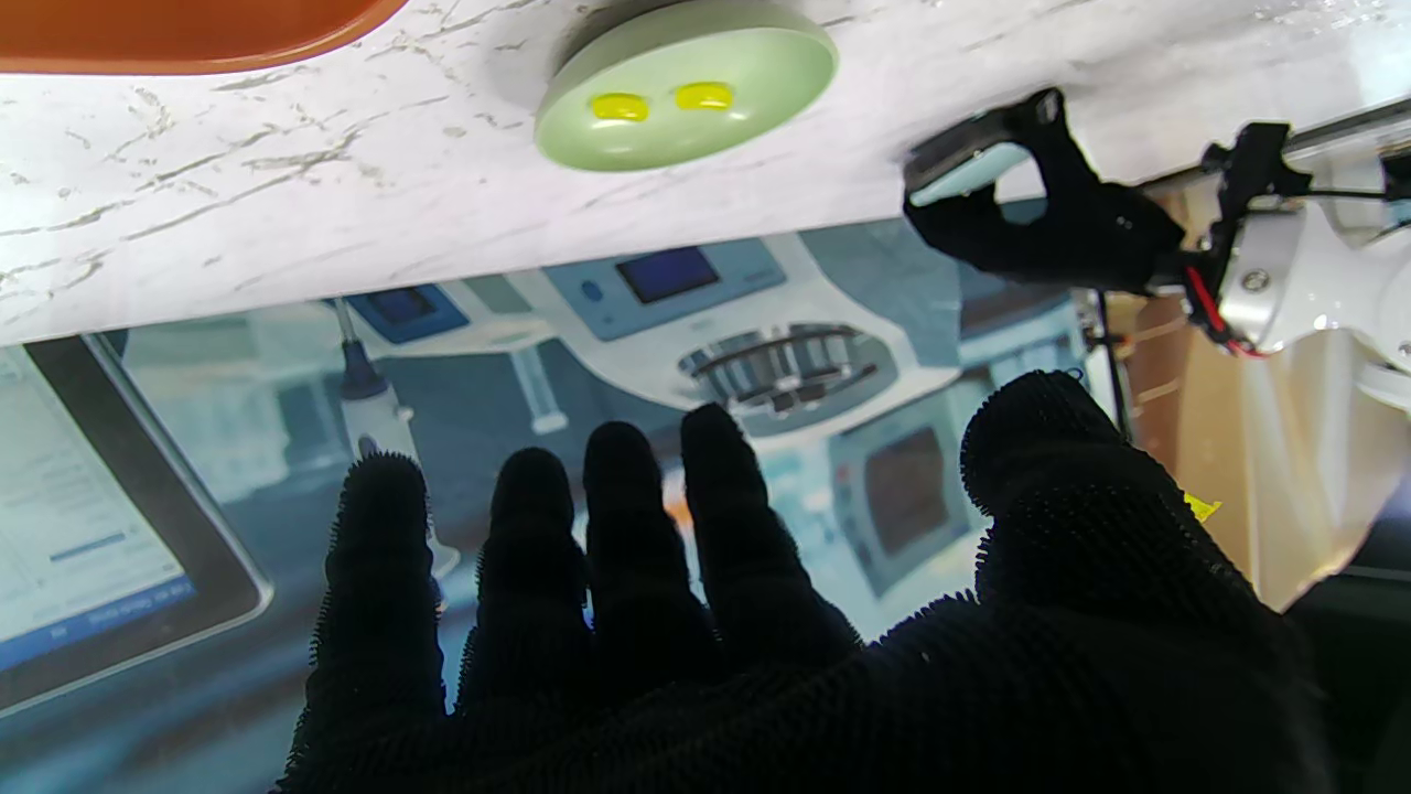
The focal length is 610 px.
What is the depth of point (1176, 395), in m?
1.380
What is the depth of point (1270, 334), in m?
0.312
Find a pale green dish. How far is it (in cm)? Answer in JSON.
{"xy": [752, 73], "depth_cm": 20.7}
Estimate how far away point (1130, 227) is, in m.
0.345
